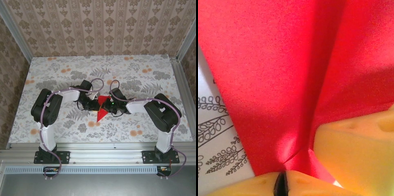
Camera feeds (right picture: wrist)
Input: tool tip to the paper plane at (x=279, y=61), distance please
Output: 5.6 centimetres
